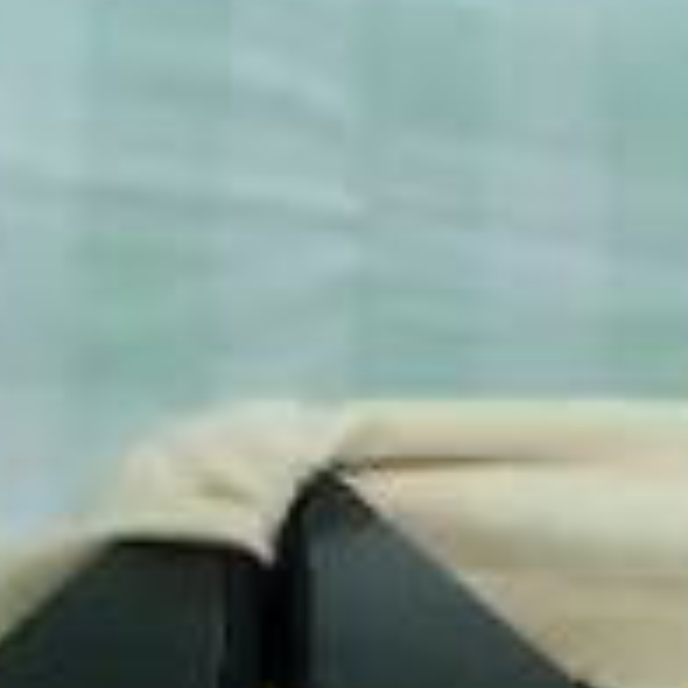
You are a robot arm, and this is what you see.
[INFO] the spot at (x=389, y=45) depth from viewpoint: 0.469 m
[INFO] depth reading for the spot at (x=263, y=38): 0.453 m
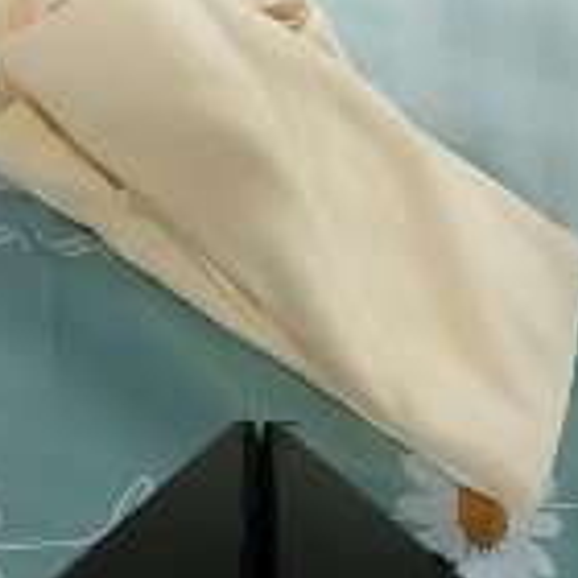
[INFO] the spot at (x=460, y=468) depth from viewpoint: 0.491 m
[INFO] depth reading for the spot at (x=105, y=324): 0.396 m
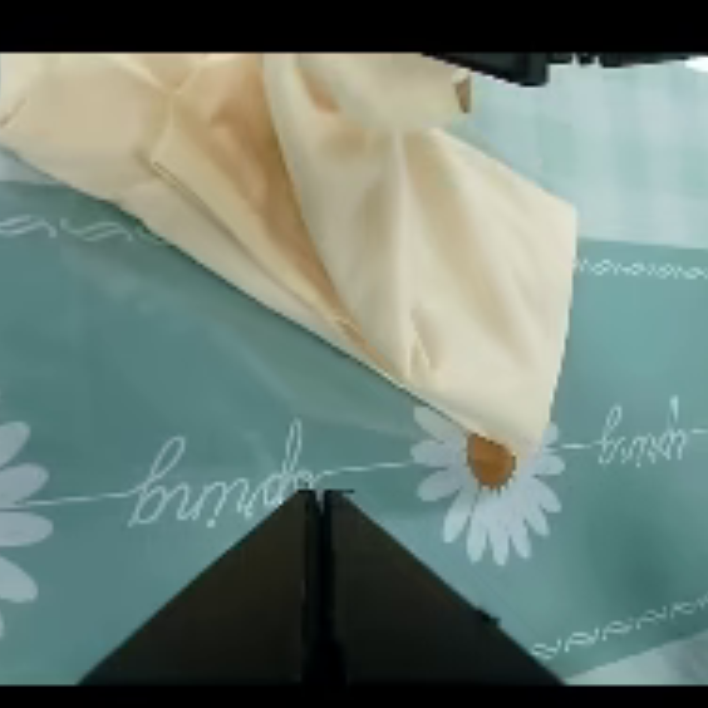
[INFO] the spot at (x=246, y=197) depth from viewpoint: 0.435 m
[INFO] depth reading for the spot at (x=321, y=333): 0.456 m
